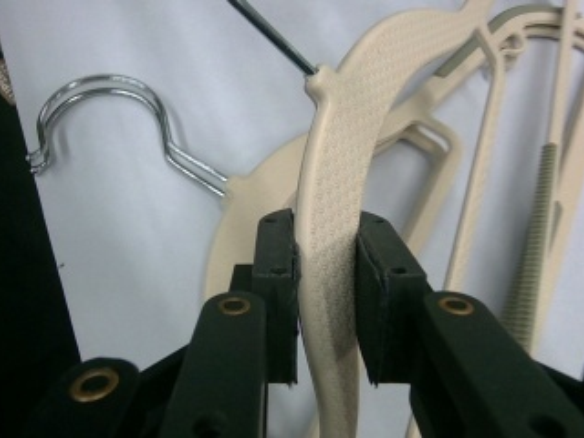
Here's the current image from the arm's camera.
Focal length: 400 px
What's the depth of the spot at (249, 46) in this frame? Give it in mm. Seen from the camera, the spot at (249, 46) lies at a depth of 187 mm.
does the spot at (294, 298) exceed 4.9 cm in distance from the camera Yep.
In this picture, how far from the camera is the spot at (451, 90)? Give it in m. The estimated depth of the spot at (451, 90) from the camera is 0.200 m.
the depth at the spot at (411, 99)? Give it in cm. From where the picture was taken, the spot at (411, 99) is about 18.9 cm away.
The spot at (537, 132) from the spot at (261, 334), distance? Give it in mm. In the real scene, the spot at (537, 132) and the spot at (261, 334) are separated by 203 mm, point to point.
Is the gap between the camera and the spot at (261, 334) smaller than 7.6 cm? Yep.
